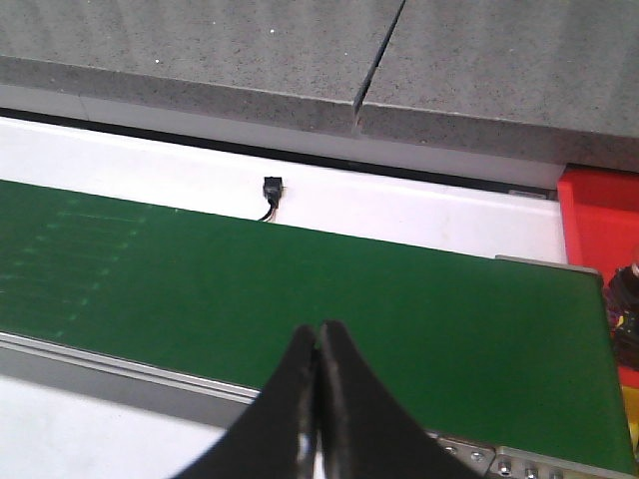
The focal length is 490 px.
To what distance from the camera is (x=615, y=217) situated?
51.3 centimetres

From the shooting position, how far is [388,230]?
20.04 inches

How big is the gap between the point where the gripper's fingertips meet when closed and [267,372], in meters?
0.216

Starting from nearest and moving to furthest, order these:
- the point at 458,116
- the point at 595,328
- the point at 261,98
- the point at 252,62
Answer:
the point at 595,328
the point at 458,116
the point at 261,98
the point at 252,62

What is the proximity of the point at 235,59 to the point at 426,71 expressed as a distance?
8.81 inches

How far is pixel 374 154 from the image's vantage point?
22.32 inches

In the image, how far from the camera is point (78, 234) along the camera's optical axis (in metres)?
0.415

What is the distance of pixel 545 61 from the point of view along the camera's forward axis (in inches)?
22.38

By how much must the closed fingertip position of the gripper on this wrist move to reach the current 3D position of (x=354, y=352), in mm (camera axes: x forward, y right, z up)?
(-18, 5, 7)

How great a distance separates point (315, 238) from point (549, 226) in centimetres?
26.2

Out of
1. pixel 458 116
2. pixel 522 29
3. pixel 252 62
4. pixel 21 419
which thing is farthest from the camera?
pixel 522 29

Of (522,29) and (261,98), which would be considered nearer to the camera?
(261,98)

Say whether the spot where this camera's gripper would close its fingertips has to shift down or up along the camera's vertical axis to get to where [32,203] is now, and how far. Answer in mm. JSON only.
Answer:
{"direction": "up", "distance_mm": 54}

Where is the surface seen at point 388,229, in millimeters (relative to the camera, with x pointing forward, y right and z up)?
(510, 75, -1)

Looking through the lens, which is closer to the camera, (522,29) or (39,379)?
(39,379)

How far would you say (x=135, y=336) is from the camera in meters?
0.342

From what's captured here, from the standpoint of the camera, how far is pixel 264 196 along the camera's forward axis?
552 mm

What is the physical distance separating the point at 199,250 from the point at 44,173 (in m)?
0.310

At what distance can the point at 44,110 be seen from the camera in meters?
0.664

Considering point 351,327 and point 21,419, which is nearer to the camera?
point 351,327

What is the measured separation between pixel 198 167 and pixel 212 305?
0.905 feet

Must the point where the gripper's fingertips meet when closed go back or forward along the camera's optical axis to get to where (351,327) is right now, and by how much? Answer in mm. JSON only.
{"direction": "forward", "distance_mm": 228}

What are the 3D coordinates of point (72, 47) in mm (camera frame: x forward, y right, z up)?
(613, -302, 223)

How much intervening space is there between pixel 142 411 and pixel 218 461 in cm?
35.1

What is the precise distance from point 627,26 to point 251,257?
0.590 meters

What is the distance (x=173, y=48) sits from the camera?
1.997 ft

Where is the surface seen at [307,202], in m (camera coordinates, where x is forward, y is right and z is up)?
(0.542, -0.011, 0.029)
